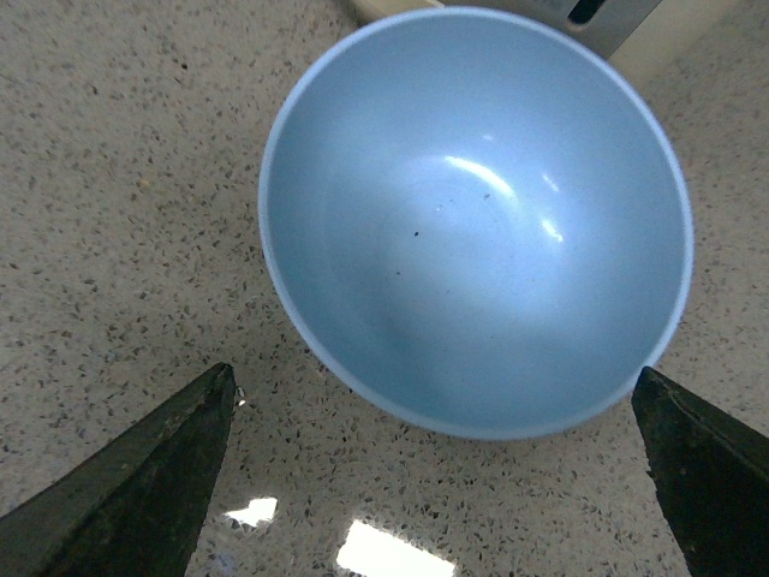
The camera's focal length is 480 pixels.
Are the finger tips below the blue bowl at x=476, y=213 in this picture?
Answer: Yes.
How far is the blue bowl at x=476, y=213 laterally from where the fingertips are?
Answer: Right by 3.0 cm.
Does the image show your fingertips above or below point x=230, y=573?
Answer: Above.
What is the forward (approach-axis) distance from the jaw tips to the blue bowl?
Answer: 11.3 cm.
